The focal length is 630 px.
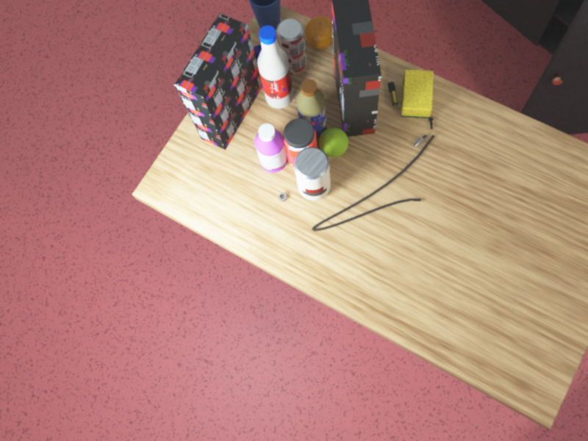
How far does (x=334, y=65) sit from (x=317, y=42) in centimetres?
7.6

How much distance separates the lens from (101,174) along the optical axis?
2.219 m

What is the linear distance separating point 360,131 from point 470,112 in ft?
0.769

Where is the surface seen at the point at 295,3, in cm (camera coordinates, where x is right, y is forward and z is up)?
(0.4, 237.9, 81.9)

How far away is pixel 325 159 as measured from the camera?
1172mm

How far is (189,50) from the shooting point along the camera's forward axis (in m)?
2.349

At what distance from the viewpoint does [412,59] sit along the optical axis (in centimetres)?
226.8

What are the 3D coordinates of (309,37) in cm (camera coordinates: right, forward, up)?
(3.4, 134.5, 38.9)

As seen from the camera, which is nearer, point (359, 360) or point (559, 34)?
point (359, 360)

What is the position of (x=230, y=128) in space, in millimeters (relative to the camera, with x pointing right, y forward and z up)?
(-131, 1300, 189)

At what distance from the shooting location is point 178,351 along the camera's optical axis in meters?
2.007

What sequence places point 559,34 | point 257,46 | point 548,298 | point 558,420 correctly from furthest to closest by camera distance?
point 559,34 > point 558,420 > point 257,46 > point 548,298

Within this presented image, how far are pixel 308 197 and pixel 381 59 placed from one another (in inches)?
14.15

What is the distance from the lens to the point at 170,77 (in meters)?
2.319

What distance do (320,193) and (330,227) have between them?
7.0 cm

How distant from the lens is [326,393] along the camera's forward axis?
193.4cm

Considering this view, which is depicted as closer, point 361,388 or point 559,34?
point 361,388

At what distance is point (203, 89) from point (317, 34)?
34.0cm

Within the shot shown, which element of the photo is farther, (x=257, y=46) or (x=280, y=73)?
(x=257, y=46)

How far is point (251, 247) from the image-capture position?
1258 mm

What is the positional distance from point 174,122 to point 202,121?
1.069 meters

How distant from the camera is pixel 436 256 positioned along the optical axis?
1.224 meters

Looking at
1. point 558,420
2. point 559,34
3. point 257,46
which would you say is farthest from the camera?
point 559,34
